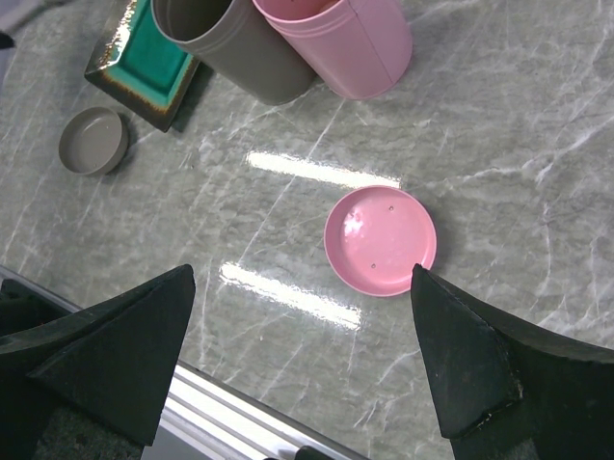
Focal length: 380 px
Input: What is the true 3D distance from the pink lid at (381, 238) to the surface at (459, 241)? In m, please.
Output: 0.077
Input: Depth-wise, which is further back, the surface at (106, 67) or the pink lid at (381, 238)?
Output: surface at (106, 67)
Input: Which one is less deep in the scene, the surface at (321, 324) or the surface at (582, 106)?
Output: surface at (582, 106)
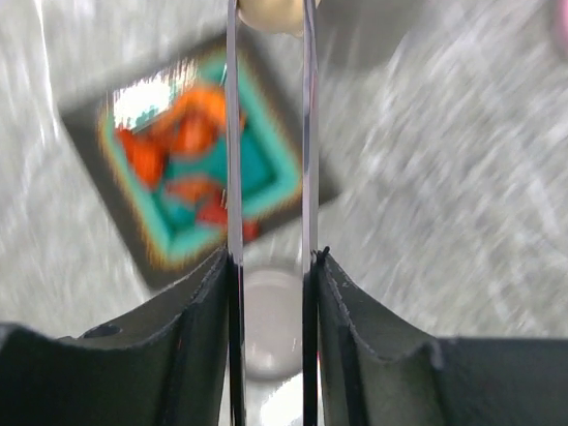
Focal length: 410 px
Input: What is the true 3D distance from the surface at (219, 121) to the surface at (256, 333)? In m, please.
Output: 0.211
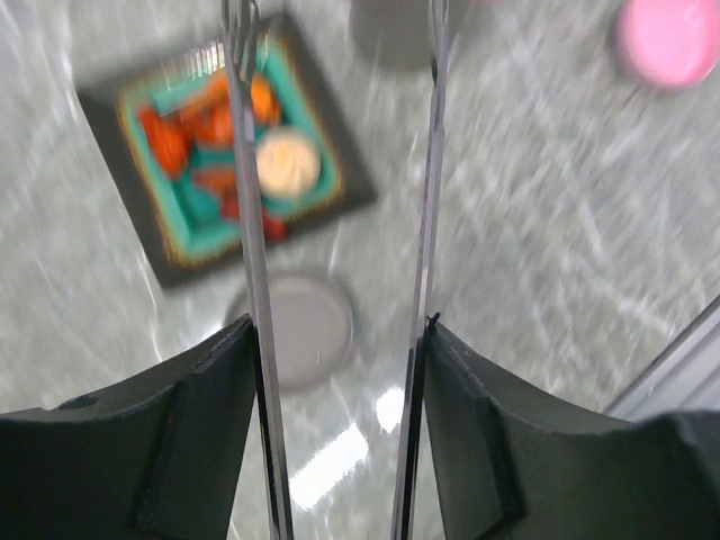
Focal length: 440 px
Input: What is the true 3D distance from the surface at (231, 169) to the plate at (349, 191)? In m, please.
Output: 0.108
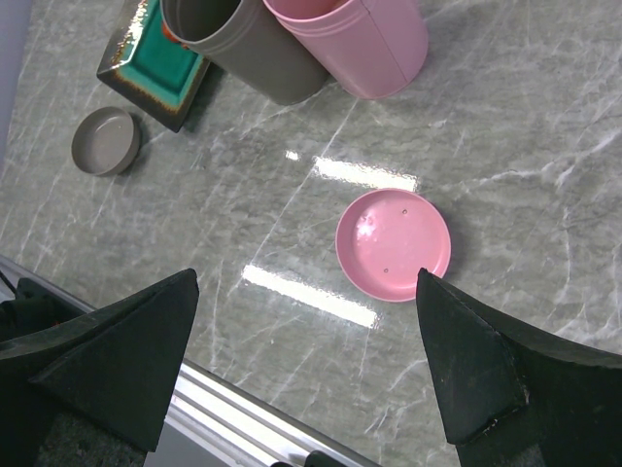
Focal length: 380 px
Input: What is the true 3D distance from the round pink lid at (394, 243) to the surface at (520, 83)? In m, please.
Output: 0.191
